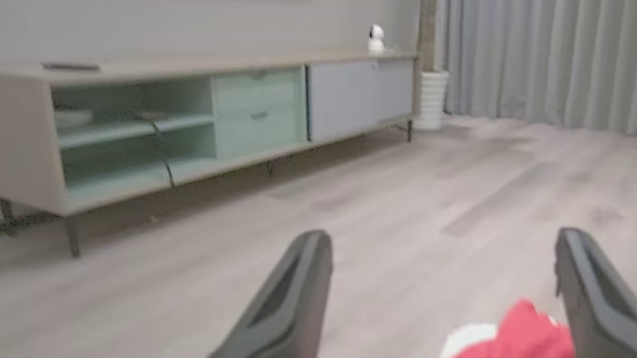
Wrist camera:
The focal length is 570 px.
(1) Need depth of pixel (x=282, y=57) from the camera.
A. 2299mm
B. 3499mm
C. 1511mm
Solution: A
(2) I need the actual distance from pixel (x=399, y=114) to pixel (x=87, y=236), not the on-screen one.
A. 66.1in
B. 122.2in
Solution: A
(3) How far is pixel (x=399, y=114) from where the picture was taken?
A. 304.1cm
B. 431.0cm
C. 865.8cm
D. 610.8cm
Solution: A
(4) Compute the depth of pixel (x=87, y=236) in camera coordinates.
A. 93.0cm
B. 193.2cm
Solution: B
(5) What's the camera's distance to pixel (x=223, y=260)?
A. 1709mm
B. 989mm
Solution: A
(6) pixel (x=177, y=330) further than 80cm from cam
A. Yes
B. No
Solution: A
